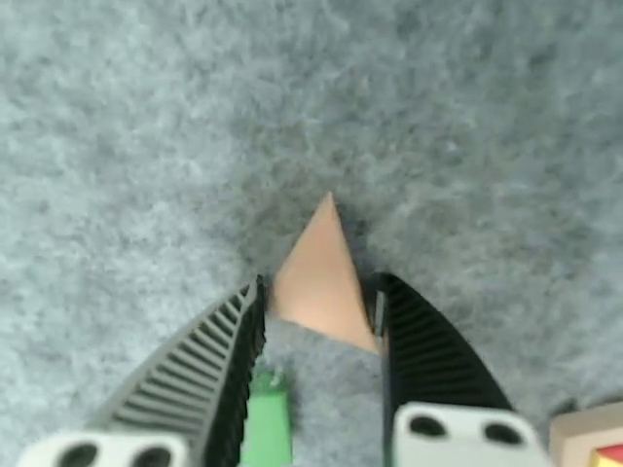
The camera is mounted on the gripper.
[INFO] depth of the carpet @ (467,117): 10.6 centimeters
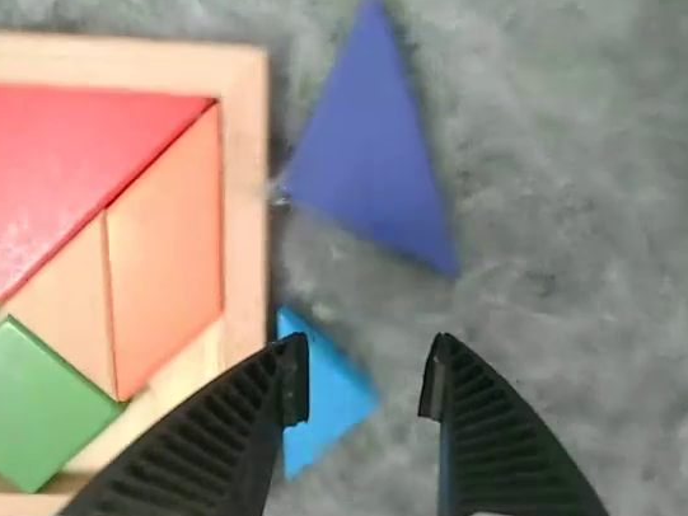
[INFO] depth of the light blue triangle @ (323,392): 15.0 centimeters
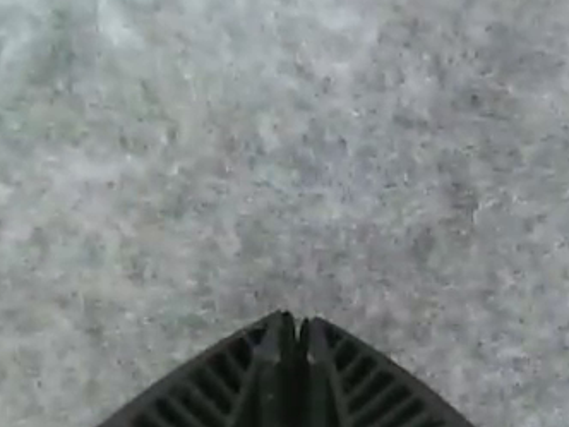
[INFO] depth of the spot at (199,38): 14.1 centimeters
